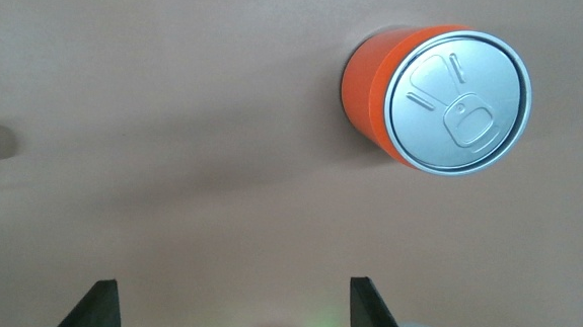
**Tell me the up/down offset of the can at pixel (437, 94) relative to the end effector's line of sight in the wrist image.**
8.0 cm up.

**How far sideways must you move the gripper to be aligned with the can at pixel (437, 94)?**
20.7 cm right.

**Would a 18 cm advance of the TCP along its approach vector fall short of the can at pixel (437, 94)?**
Yep.

